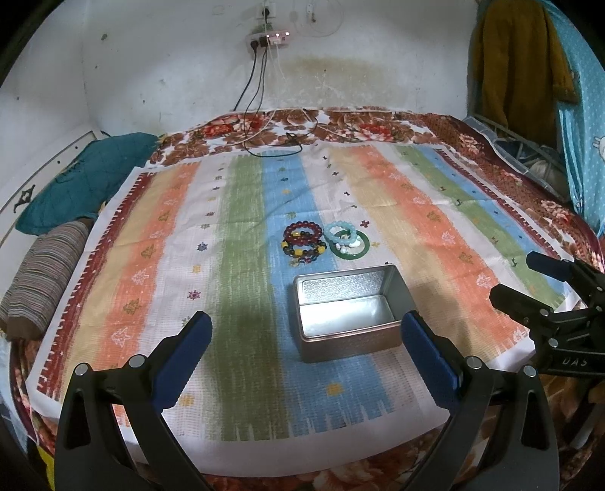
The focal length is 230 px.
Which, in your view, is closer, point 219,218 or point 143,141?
point 219,218

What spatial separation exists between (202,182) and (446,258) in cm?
64.8

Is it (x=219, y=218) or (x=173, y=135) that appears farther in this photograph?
(x=173, y=135)

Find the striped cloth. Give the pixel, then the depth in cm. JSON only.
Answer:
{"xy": [242, 264], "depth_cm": 38.9}

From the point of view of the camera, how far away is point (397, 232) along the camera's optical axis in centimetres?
44.6

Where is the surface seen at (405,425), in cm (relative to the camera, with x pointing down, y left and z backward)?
(19.8, -11.1, -18.7)

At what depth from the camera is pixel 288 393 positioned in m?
0.23

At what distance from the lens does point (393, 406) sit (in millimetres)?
210

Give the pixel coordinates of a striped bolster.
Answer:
[42, 272]

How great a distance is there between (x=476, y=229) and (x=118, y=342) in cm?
76.9

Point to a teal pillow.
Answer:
(76, 185)

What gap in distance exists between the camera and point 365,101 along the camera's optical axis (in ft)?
3.12

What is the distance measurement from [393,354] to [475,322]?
0.523 feet

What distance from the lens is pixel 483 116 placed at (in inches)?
34.31

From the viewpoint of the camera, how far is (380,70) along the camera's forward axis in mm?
834

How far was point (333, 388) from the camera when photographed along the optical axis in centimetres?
23.8

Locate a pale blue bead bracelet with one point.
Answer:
[341, 232]

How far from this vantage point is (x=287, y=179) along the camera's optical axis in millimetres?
607

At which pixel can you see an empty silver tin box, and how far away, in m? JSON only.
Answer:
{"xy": [348, 314], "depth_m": 0.318}

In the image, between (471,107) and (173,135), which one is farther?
(471,107)

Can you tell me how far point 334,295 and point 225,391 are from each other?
197mm

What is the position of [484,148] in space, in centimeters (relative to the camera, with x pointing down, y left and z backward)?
(-51.9, -91.7, -85.3)
